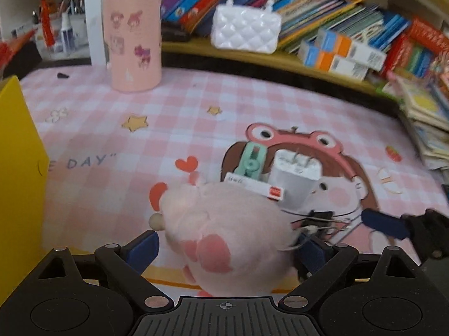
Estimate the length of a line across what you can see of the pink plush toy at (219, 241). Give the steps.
True size ≈ 6.1 cm
Edge pixels: (198, 284), (247, 190)
Size in the image = √((247 − 198)² + (284 − 190)²) = 106 px
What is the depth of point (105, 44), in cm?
37.4
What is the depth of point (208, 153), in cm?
26.8
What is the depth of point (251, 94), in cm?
37.4
